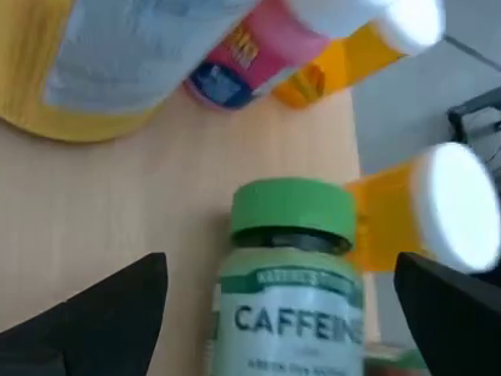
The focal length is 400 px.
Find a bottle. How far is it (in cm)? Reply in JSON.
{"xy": [287, 336], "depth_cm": 10.3}
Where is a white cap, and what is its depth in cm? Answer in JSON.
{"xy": [453, 189], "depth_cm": 12.5}
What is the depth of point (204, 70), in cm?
14.6
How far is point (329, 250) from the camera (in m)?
0.121
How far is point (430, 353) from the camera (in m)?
0.090
